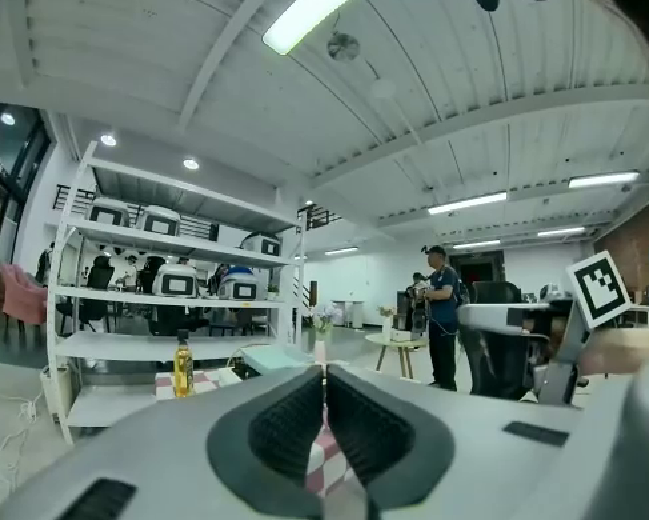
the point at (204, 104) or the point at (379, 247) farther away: the point at (379, 247)
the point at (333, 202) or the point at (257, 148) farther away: the point at (333, 202)
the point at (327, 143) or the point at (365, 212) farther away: the point at (365, 212)
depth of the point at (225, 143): 2.09 metres
